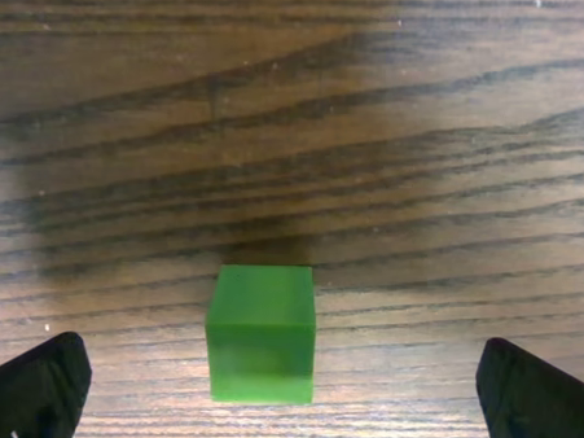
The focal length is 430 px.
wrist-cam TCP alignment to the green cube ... left: 0 centimetres; up: 1 centimetre
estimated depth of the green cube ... 10 centimetres
